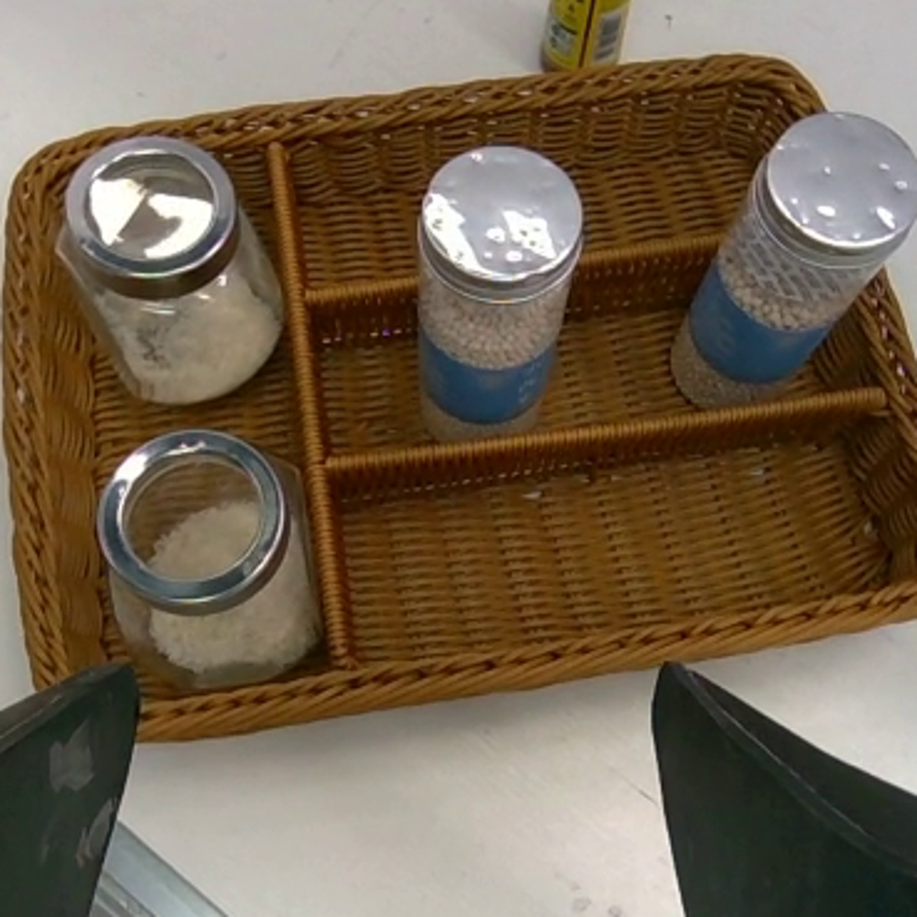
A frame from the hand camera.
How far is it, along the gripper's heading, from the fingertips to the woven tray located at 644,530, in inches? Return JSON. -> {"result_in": 9.1}
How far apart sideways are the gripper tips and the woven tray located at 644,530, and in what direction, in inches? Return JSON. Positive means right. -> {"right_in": 4.2}
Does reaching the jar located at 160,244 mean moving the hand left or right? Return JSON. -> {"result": "left"}
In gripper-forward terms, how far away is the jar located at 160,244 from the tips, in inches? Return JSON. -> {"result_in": 10.5}
